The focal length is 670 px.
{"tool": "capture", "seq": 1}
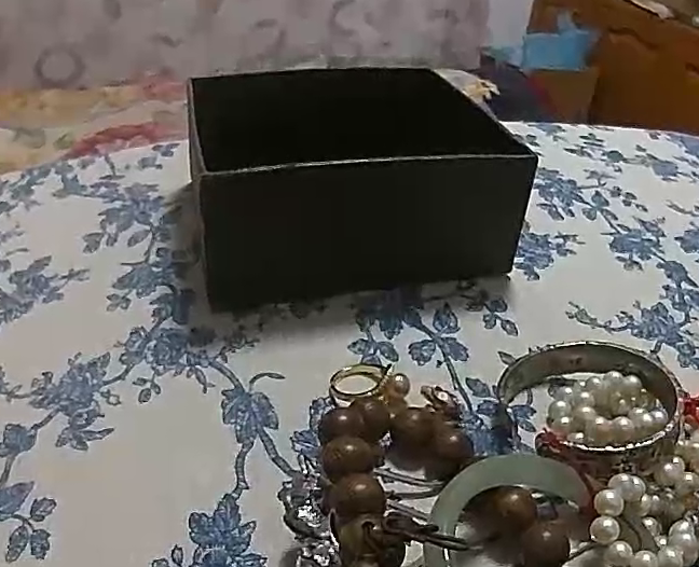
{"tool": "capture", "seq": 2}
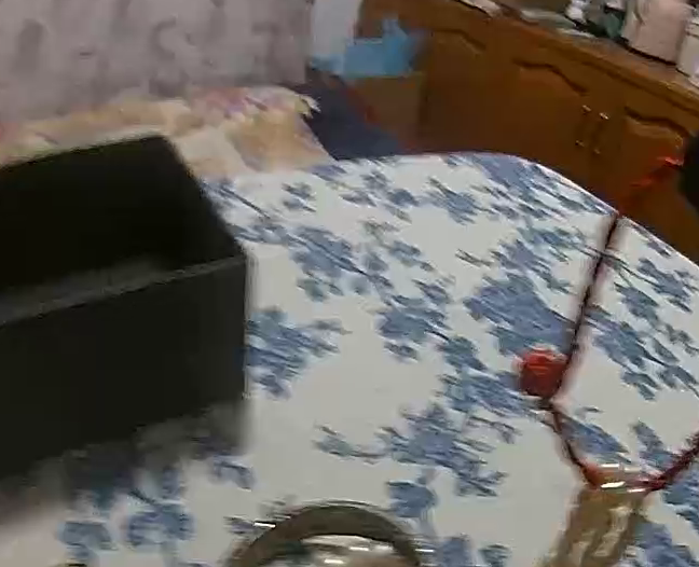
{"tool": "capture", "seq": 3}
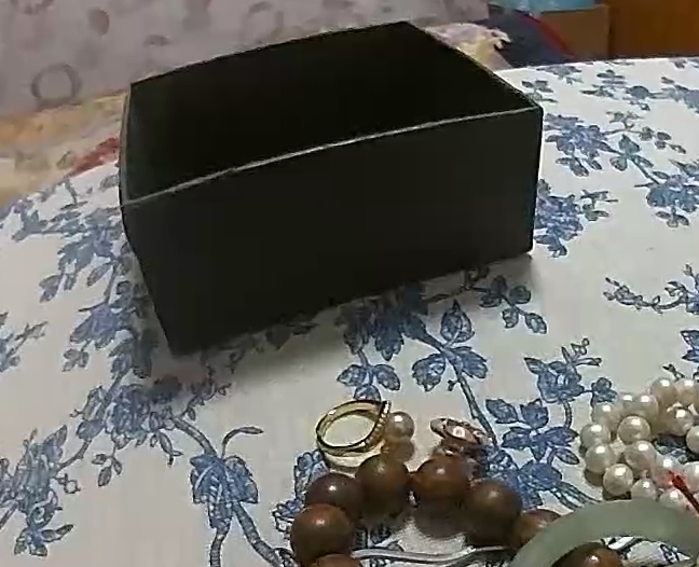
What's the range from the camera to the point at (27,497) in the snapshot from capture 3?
17.3cm
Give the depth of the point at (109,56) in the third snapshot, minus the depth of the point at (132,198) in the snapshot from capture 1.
157.2cm
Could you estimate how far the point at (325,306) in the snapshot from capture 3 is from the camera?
21.6cm
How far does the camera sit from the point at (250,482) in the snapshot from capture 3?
16.6cm
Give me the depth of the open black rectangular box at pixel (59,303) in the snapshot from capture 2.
18.0cm
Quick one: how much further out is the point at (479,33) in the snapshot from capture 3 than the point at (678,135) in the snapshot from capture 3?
108.7cm
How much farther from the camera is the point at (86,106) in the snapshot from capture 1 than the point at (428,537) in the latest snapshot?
116.4cm
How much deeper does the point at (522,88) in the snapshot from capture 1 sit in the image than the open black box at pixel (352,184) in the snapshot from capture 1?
124.4cm
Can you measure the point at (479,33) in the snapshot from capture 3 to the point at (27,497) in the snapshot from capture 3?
141.8cm
